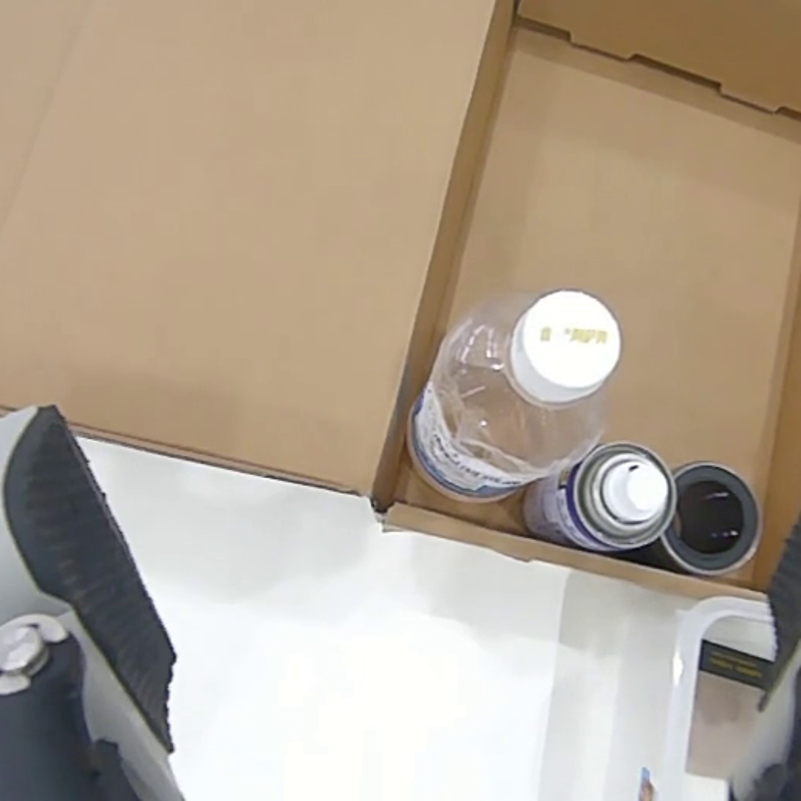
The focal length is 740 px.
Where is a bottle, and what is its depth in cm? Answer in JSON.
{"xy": [501, 418], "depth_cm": 25.9}
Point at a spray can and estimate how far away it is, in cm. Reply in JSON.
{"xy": [611, 503], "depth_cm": 29.9}
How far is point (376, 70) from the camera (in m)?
0.355
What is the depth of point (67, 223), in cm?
34.7
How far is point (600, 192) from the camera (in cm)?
42.2
